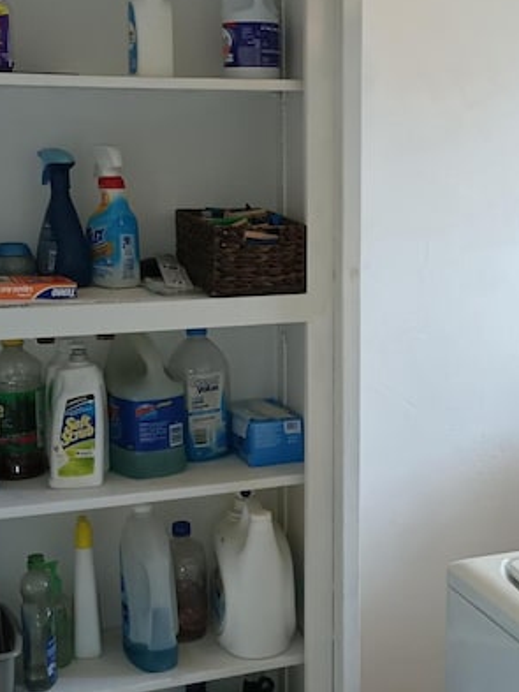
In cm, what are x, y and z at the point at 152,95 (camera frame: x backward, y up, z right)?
(-210, 47, -20)

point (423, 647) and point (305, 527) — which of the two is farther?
point (423, 647)

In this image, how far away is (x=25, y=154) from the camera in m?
2.06

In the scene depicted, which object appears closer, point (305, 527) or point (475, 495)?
point (305, 527)

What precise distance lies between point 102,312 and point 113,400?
0.85 feet

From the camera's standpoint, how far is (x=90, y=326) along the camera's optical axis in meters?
1.89

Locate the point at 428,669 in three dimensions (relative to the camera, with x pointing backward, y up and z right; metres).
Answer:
(-2.55, -0.75, 0.39)

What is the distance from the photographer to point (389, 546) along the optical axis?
8.09ft

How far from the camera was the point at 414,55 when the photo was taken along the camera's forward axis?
227 centimetres

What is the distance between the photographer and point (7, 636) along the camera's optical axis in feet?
6.55

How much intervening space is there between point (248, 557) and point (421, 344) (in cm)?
62

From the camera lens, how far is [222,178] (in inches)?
85.4

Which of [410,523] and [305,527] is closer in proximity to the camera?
[305,527]

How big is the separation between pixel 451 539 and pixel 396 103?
38.9 inches

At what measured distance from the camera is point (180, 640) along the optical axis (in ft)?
7.24

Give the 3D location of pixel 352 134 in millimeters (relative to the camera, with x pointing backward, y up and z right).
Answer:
(-1914, 365, 162)

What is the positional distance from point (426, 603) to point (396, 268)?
30.6 inches

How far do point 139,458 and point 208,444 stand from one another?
0.49 feet

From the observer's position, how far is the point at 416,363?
2403mm

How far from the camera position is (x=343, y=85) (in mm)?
1905

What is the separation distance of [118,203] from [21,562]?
2.41ft
